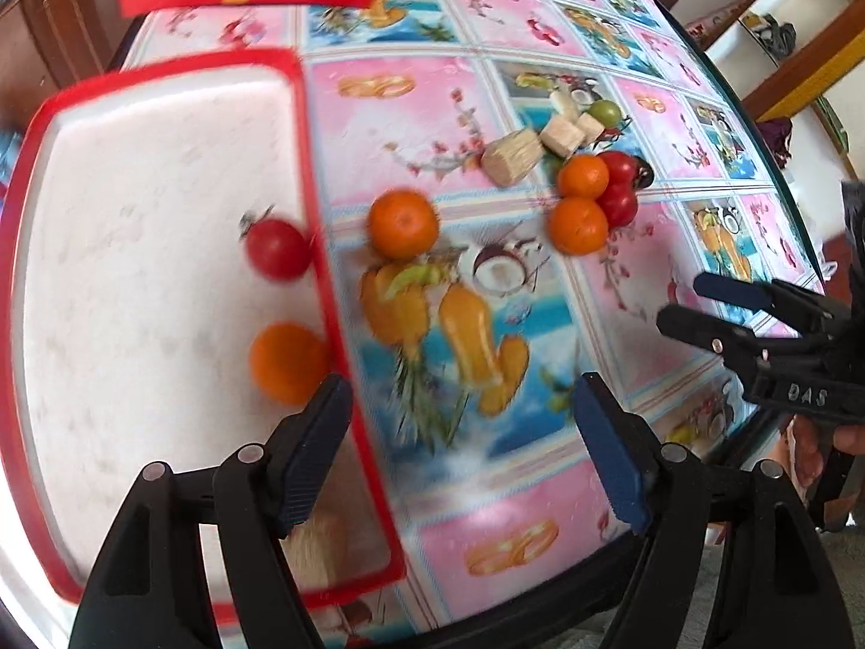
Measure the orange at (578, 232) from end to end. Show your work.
True span ≈ 3.4 cm
Edges: (578, 197), (578, 255)
Span in pixels = 255 − 197 = 58 px
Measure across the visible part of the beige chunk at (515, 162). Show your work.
True span ≈ 2.7 cm
Edges: (502, 137), (523, 178)
Span in pixels = √((523 − 502)² + (178 − 137)²) = 46 px
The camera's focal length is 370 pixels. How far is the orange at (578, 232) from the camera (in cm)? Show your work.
Distance from the camera = focal length × true span / span in pixels = 370 × 3.4 / 58 = 21.7 cm
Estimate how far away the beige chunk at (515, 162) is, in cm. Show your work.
Distance from the camera = focal length × true span / span in pixels = 370 × 2.7 / 46 = 21.7 cm
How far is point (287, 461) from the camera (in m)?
0.069
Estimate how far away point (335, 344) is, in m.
0.147
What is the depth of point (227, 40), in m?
0.203
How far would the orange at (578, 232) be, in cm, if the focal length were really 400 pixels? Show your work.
Distance from the camera = focal length × true span / span in pixels = 400 × 3.4 / 58 = 23.4 cm
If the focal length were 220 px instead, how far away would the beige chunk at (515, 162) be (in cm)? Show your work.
Distance from the camera = focal length × true span / span in pixels = 220 × 2.7 / 46 = 12.9 cm
